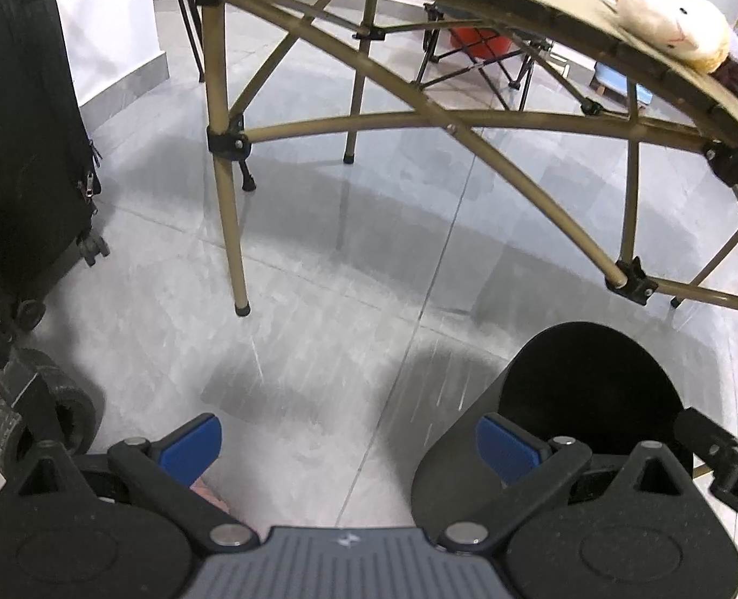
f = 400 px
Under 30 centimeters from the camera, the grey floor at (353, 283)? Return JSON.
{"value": false}
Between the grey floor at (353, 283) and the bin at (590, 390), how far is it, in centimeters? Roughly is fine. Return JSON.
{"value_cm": 39}
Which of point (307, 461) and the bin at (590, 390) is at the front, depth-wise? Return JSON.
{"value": "bin at (590, 390)"}
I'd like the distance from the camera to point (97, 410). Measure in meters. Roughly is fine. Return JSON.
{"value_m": 0.46}
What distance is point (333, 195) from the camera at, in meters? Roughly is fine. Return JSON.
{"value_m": 0.75}
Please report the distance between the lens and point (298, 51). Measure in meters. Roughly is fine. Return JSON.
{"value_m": 1.17}
